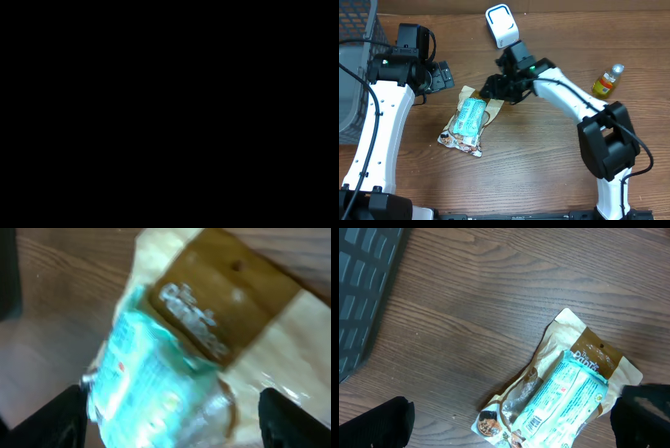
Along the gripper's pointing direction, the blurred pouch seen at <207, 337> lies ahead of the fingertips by 0.053 m.
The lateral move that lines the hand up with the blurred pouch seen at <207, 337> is 0.015 m right.
